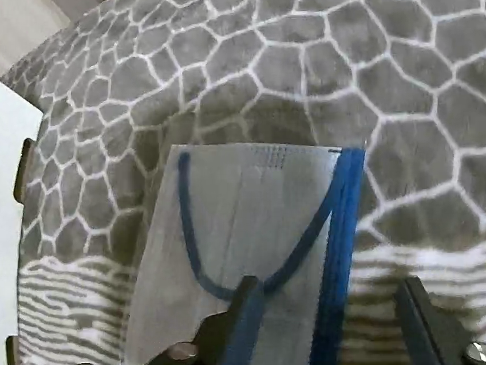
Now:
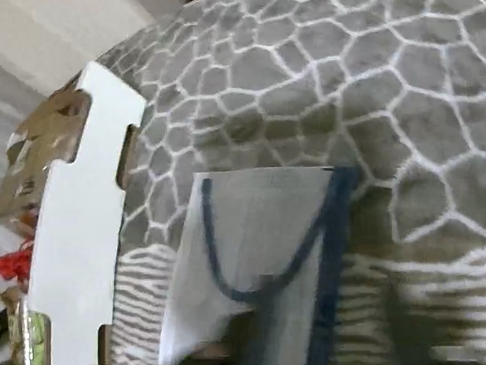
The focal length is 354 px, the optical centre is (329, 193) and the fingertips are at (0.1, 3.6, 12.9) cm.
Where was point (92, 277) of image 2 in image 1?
out of view
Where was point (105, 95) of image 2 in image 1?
[3, 112]
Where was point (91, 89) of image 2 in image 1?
out of view
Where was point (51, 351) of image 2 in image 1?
out of view
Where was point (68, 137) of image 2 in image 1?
out of view
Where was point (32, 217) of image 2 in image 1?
out of view
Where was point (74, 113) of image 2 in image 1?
out of view
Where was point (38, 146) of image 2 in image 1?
out of view
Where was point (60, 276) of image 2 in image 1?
out of view
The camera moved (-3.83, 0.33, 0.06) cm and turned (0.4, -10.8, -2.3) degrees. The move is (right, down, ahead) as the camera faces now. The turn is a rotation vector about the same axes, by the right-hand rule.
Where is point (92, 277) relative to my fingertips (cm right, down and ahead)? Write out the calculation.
In image 1: out of view, so can't triangulate
Depth ≈ 18.5 cm
Right of the camera ≈ -15.2 cm
Down from the camera ≈ 5.3 cm
From the fingertips = (right, down, depth) - fingertips = (-15.2, 5.3, 18.5) - (0.1, 3.6, 12.9) = (-15.3, 1.7, 5.6) cm
Between the fingers? no
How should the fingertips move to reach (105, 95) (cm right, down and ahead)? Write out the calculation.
In image 1: (3, 112)
Lens distortion: too large to triangulate
Depth ≈ 20.8 cm
Right of the camera ≈ -15.9 cm
Down from the camera ≈ -6.9 cm
From the fingertips = (right, down, depth) - fingertips = (-15.9, -6.9, 20.8) - (0.1, 3.6, 12.9) = (-16.0, -10.5, 7.9) cm
Between the fingers? no
